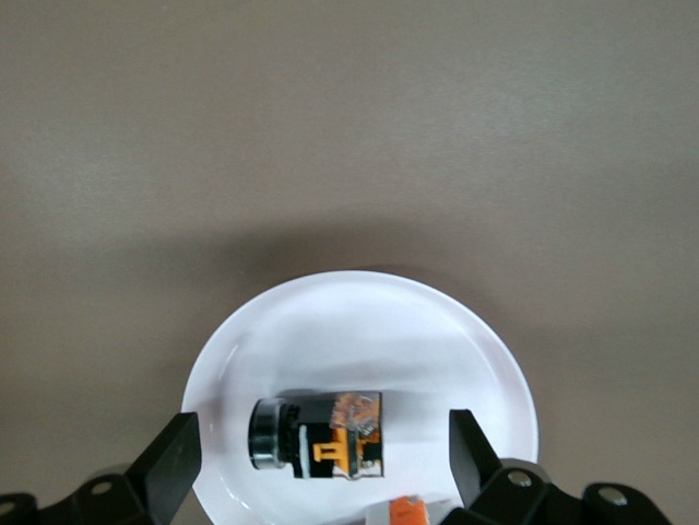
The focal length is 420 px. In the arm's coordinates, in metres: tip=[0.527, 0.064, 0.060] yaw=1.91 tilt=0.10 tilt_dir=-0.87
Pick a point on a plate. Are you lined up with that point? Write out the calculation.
Plate: at (335, 330)
Spot straight below the gripper: (341, 358)
Offset right in the picture ≈ -0.003 m
Offset up in the picture ≈ 0.016 m
Picture right, in the arm's axes = (cos(yaw), sin(yaw)) = (cos(1.91), sin(1.91)) = (-0.333, 0.943)
Picture up, in the arm's axes = (-sin(yaw), cos(yaw)) = (-0.943, -0.333)
Move = offset right × picture right + offset up × picture up = -0.003 × (-0.333, 0.943) + 0.016 × (-0.943, -0.333) = (-0.014, -0.008) m
Goal = tip + move = (0.527, 0.064) + (-0.014, -0.008) = (0.513, 0.056) m
Length of the move = √((-0.014)² + (-0.008)²) = 0.016 m
Lined up (within 0.02 m)? 0.016 < 0.02, so yes
